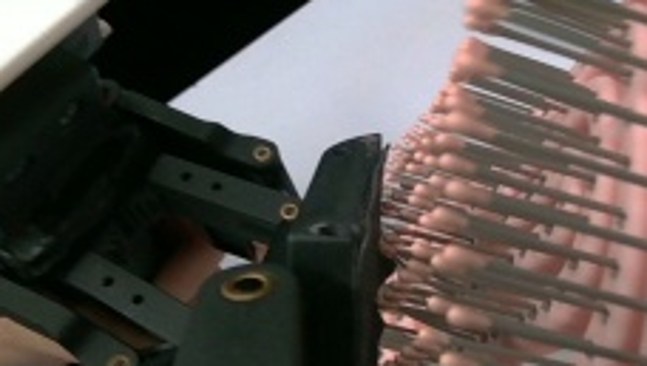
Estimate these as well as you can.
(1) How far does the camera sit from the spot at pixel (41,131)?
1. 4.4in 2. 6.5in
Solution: 2
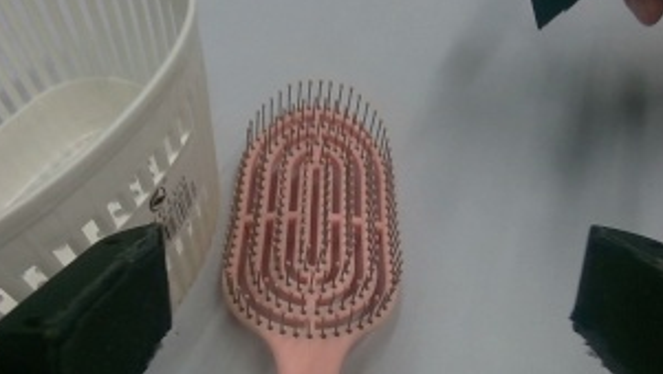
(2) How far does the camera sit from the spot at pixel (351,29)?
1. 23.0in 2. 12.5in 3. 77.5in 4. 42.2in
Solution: 2
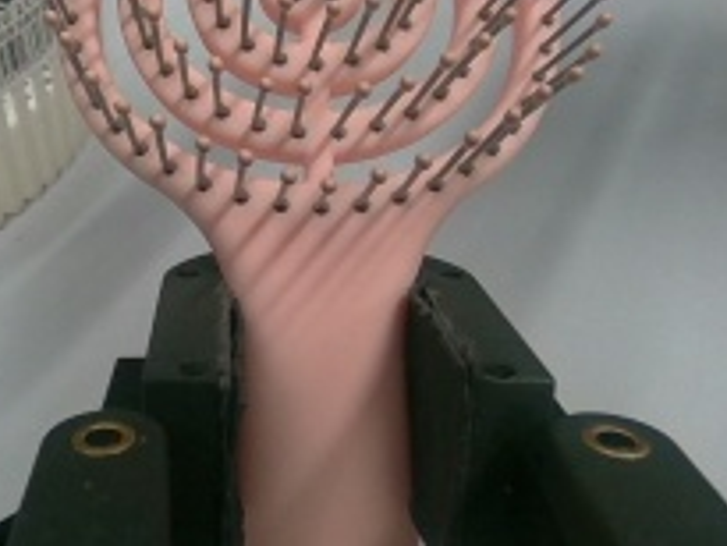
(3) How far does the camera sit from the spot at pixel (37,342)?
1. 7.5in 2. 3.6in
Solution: 1
